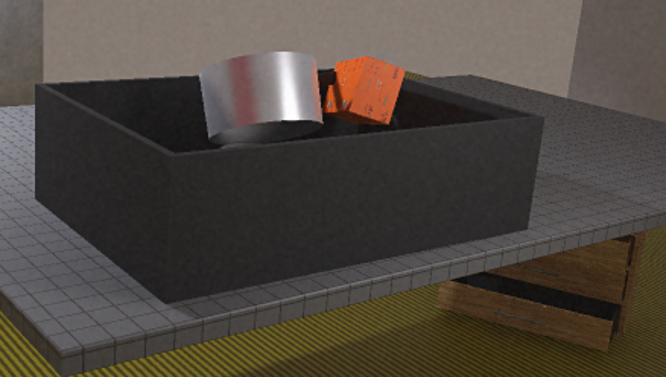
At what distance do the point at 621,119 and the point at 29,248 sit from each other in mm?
1556

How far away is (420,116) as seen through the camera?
1.50m

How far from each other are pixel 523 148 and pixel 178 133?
1.698 ft

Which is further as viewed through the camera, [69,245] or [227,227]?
[69,245]

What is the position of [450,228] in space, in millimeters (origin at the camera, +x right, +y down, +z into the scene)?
(160, 55, 1264)

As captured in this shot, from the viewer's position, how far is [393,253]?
1.21 meters

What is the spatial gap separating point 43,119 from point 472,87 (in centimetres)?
147.7

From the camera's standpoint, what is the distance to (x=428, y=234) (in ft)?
4.06

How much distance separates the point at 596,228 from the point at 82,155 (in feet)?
2.54

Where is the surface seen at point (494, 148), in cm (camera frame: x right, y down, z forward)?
(22.2, -5.6, 127.3)

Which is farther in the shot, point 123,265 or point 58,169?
point 58,169

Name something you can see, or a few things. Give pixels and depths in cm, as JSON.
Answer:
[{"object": "box", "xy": [364, 91], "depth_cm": 136.8}, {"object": "pot", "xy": [263, 98], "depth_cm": 123.1}]

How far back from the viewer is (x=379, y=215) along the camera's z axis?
3.843 ft

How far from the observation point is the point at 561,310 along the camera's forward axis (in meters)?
2.83

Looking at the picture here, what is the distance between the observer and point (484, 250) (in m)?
1.27

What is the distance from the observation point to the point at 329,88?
1.52m

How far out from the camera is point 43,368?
2.40m
